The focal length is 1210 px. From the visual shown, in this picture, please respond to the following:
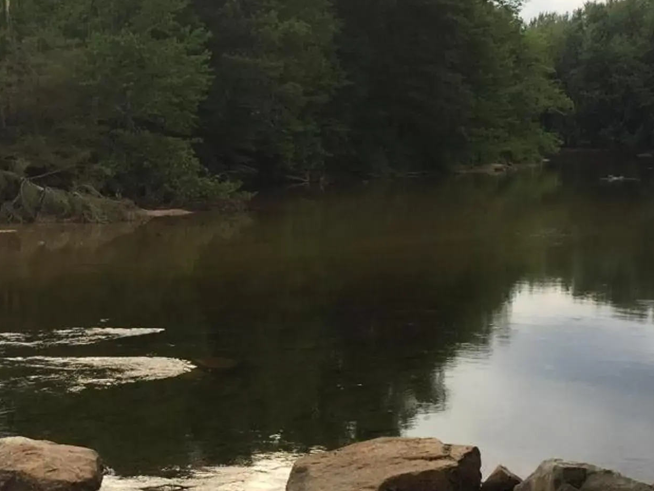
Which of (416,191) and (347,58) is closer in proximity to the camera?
(416,191)

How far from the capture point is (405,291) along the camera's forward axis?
22.8 meters

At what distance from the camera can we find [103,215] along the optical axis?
3928 cm

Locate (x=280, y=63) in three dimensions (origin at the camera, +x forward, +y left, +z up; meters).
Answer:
(51.26, 2.00, 7.56)

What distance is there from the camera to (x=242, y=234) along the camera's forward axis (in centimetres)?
3443

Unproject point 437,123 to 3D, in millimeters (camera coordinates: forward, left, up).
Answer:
(70122, -6071, 6777)

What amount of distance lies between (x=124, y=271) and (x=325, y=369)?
36.9ft

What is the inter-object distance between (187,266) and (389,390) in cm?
1262

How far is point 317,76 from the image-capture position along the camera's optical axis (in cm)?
5811

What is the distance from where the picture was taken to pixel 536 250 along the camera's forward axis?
98.9 feet

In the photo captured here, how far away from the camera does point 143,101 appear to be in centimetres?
4267

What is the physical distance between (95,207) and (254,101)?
45.7 feet

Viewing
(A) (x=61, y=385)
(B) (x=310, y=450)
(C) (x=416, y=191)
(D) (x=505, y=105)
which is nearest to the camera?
(B) (x=310, y=450)

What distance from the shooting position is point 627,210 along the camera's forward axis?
43.5 m

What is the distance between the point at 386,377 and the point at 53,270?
42.6 feet

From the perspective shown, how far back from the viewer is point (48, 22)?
42.7 metres

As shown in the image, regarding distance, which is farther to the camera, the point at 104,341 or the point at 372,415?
the point at 104,341

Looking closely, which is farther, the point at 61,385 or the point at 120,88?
the point at 120,88

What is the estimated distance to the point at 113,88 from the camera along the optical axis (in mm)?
41826

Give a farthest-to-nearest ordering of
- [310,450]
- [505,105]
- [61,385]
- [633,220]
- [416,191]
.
[505,105] → [416,191] → [633,220] → [61,385] → [310,450]

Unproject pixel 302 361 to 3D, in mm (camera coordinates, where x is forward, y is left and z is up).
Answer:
(16167, 324, -1545)

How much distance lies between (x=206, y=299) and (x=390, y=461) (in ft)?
37.7

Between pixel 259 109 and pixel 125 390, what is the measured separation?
38.1 m
